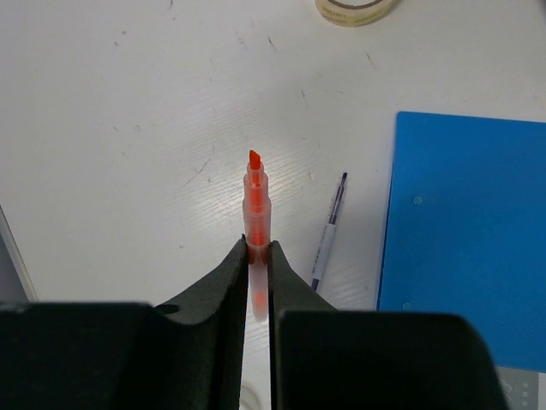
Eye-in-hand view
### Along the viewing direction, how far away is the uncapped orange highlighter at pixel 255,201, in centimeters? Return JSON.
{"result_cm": 12.2}

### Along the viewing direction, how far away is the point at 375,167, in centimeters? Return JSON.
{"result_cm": 28.6}

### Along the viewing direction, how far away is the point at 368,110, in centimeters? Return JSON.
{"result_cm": 28.7}

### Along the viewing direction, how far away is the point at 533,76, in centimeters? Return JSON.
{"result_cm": 27.4}

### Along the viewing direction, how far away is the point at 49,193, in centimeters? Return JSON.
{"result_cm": 31.5}

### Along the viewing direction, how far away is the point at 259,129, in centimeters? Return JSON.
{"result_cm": 29.6}

